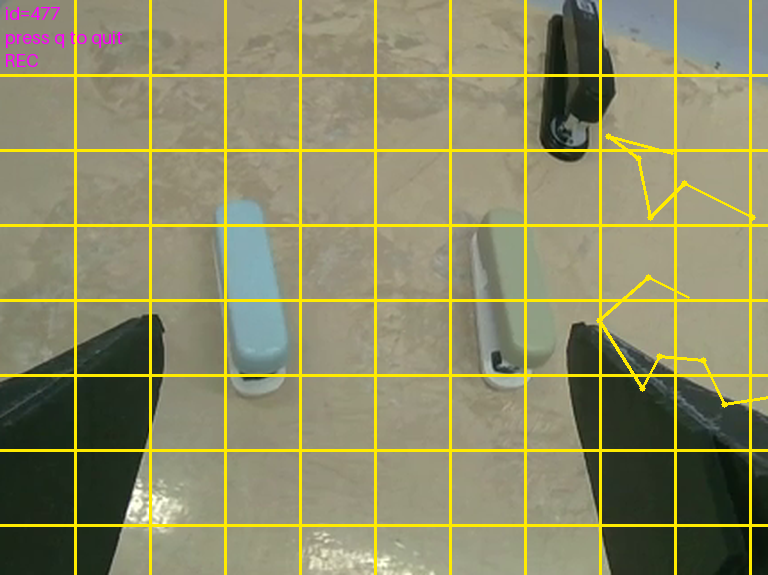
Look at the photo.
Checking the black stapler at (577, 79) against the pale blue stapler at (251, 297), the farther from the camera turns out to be the black stapler.
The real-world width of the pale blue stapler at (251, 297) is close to 3.0 cm.
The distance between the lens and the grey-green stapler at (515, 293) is 39.1 cm.
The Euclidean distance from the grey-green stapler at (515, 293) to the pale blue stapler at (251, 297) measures 14.5 cm.
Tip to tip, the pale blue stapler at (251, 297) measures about 10.6 cm.
